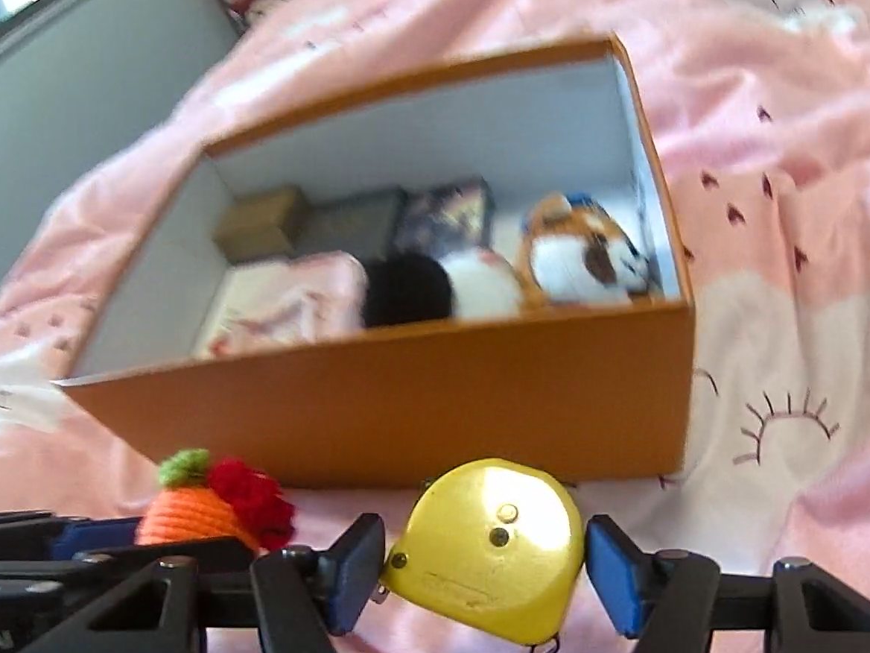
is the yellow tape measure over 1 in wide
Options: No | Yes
Yes
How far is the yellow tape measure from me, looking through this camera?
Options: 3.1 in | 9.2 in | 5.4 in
5.4 in
